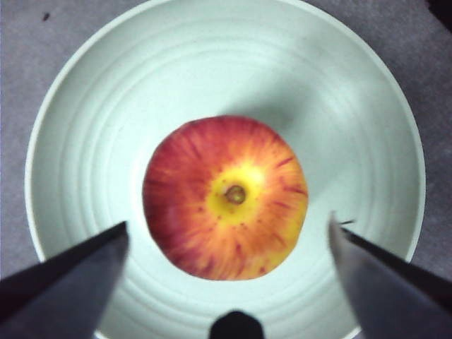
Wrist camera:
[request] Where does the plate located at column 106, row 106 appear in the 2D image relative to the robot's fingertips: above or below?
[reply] The plate located at column 106, row 106 appears above the robot's fingertips in the 2D image.
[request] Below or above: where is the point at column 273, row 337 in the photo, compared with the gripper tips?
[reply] In the photo, the point at column 273, row 337 is below the gripper tips.
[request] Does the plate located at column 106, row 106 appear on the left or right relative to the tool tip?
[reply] The plate located at column 106, row 106 is positioned to the gripper's left.
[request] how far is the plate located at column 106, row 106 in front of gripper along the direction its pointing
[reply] The approach depth from the fingertips to the plate located at column 106, row 106 is about 51 millimetres.
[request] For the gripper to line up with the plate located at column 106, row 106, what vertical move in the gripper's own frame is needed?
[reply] To line the gripper up with the plate located at column 106, row 106 in its own frame, it must move 43 millimetres up.
